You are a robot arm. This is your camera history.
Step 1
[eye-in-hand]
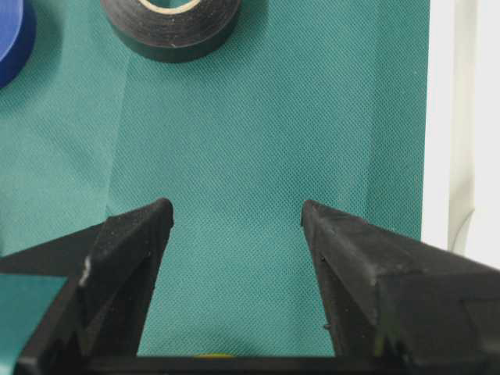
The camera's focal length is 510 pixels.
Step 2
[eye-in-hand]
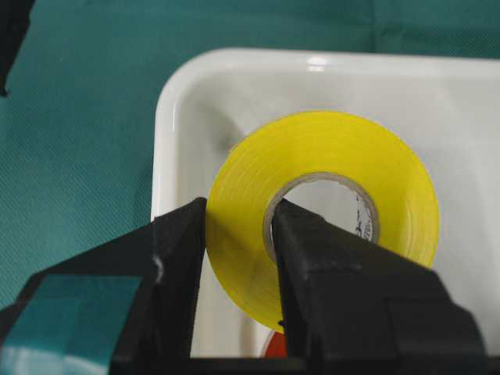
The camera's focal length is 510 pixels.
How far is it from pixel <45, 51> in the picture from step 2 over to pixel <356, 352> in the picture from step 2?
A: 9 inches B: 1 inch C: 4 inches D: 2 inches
A: 9 inches
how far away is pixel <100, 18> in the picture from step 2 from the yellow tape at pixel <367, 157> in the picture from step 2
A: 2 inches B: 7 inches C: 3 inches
B: 7 inches
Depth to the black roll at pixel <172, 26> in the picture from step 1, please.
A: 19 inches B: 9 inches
B: 9 inches
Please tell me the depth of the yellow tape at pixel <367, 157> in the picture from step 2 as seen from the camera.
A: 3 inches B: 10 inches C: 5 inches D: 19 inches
C: 5 inches
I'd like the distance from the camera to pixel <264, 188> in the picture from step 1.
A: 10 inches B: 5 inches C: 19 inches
A: 10 inches
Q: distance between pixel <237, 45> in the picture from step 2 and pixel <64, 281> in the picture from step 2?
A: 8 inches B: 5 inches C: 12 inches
A: 8 inches
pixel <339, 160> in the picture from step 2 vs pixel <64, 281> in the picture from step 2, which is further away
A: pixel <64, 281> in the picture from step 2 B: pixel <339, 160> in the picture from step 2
B: pixel <339, 160> in the picture from step 2
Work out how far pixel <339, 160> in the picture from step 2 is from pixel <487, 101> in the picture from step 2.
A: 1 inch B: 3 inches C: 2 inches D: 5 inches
D: 5 inches
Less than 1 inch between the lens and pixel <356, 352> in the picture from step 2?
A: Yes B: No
B: No
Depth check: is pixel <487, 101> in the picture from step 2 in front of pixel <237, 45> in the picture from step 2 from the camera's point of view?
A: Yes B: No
A: Yes
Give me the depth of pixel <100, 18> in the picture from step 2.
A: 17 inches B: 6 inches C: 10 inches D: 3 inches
C: 10 inches
